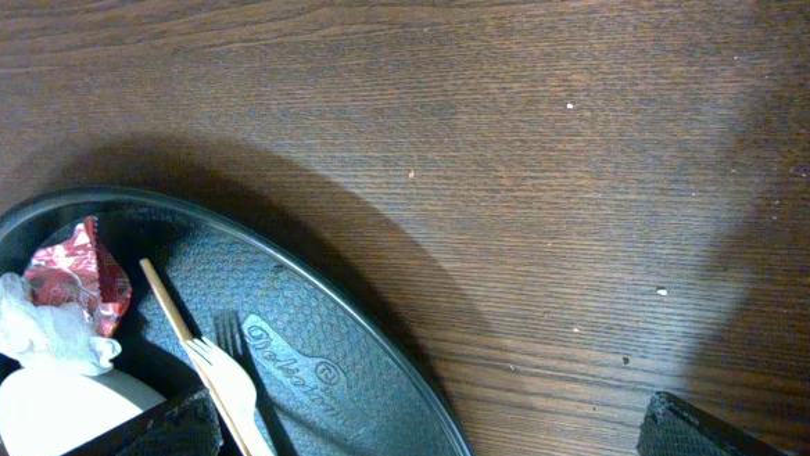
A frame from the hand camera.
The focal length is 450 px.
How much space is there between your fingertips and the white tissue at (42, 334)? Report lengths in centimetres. 25.4 cm
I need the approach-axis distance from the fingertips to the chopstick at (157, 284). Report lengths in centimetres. 14.1 cm
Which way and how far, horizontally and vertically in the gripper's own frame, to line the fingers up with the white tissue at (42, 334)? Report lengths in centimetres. Left: 20.9 cm and down: 7.1 cm
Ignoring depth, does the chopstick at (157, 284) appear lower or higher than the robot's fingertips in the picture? Higher
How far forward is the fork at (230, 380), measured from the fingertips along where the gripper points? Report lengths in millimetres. 125 mm
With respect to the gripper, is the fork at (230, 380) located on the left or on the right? Left
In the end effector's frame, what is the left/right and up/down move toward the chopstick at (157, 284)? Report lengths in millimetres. Left: 149 mm and down: 48 mm
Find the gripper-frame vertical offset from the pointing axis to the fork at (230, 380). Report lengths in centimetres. Down: 10.0 cm
